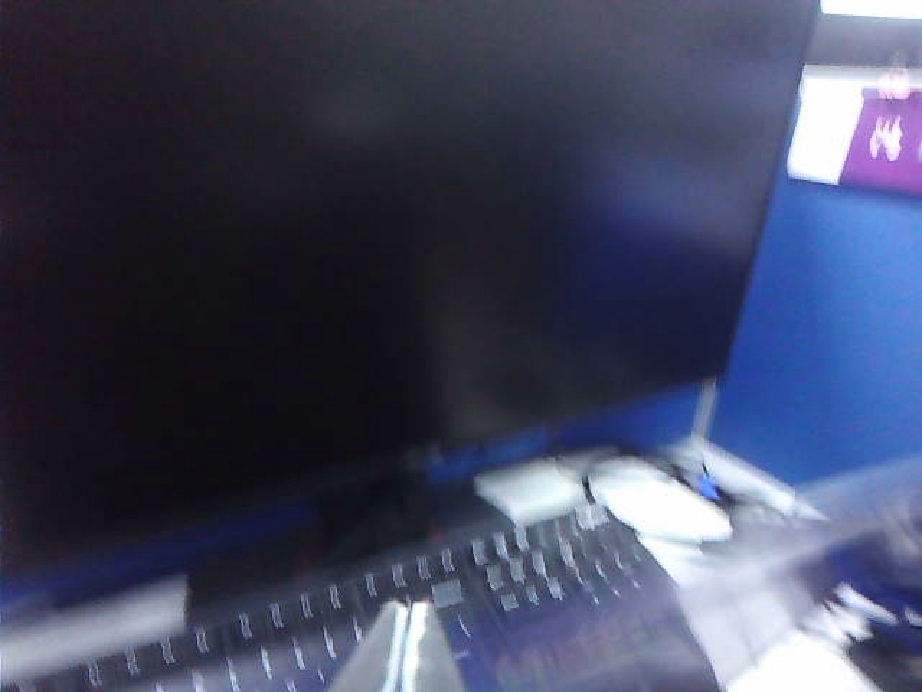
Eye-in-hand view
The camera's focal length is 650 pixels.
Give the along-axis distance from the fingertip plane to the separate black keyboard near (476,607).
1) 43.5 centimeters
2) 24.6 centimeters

2) 24.6 centimeters

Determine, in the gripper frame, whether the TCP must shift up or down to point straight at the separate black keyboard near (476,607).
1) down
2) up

1) down

